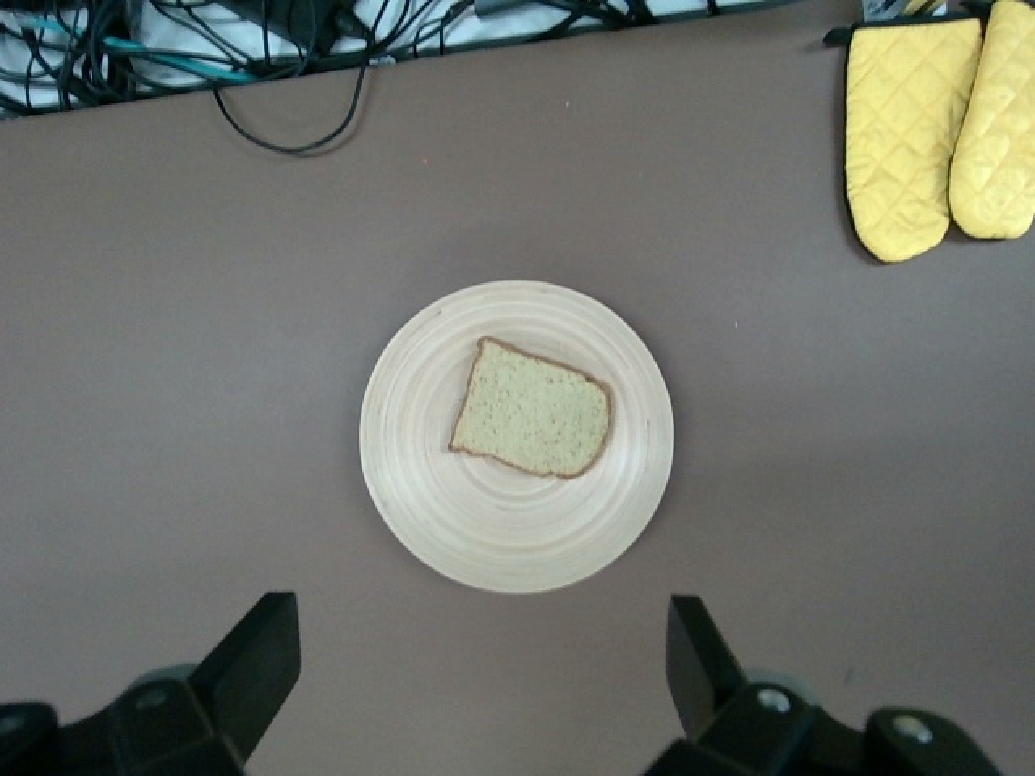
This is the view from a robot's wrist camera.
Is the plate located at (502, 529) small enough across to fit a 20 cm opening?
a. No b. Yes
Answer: a
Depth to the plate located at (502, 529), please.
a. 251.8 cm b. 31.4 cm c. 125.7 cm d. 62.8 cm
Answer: d
